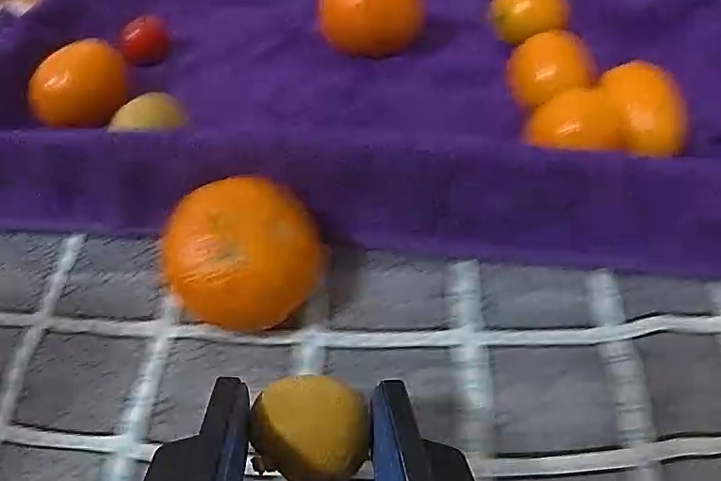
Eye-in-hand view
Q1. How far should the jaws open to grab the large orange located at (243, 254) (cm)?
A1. Somewhere near 4.1 cm.

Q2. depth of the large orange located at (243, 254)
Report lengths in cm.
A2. 14.1 cm from the camera.

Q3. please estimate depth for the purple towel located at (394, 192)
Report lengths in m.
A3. The camera is 0.156 m from the purple towel located at (394, 192).

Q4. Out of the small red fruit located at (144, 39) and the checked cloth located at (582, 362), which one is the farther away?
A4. Farther: the small red fruit

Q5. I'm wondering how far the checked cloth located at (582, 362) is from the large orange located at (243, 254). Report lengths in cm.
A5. Straight line: 9.3 cm.

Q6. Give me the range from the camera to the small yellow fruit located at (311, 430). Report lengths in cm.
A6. About 10.9 cm.

